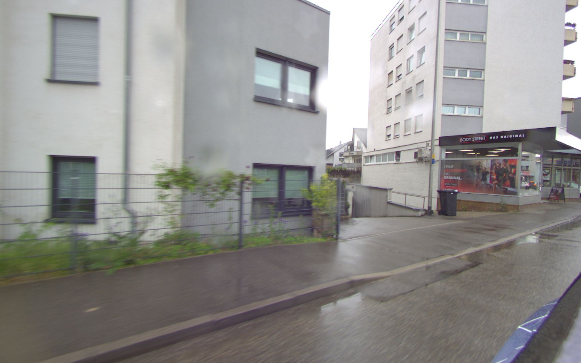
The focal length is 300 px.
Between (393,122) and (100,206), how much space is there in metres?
29.1

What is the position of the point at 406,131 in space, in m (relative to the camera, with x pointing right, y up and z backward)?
(11.27, 4.21, -28.25)

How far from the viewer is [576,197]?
2185 cm

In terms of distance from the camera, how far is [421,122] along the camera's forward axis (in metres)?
25.5

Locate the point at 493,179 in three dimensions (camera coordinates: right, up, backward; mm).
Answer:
(10527, -92, -15324)

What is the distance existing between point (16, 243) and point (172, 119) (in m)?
4.08

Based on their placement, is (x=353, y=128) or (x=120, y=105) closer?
(x=120, y=105)

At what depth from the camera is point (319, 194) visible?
728cm

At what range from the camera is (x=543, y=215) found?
475 inches

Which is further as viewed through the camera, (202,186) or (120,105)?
(120,105)

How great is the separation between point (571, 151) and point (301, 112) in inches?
893

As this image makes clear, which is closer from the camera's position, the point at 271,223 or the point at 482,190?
the point at 271,223

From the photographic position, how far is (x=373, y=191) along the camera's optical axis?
19.1 metres

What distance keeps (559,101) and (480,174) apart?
1493 cm

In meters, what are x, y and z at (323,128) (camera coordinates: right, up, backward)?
(1.08, 1.42, -8.93)

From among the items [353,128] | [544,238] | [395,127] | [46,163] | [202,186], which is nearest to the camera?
[202,186]

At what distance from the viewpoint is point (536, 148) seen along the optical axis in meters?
16.7

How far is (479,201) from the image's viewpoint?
51.9 ft

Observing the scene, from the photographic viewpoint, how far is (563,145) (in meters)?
17.3

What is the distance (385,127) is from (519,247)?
66.7 ft

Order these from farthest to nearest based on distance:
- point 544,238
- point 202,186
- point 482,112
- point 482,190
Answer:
point 482,112, point 482,190, point 544,238, point 202,186

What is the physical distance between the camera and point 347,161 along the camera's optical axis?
182ft

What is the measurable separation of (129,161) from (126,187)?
55cm
